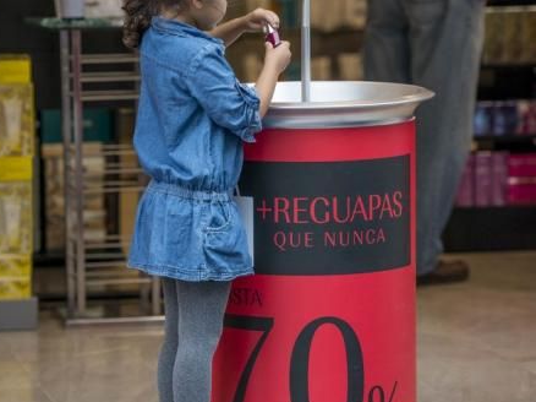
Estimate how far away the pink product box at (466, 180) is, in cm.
1030.3
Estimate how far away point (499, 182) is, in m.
10.334
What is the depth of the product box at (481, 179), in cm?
1031.5
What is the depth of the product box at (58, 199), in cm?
976.2
